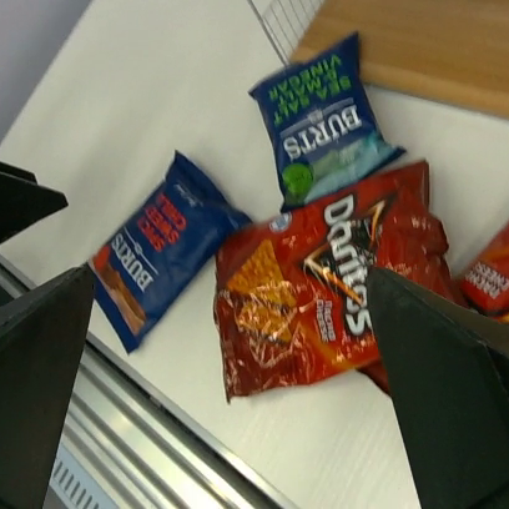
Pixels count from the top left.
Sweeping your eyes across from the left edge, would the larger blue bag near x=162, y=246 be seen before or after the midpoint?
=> before
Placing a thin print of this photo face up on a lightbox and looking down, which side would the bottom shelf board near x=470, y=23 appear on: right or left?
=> right
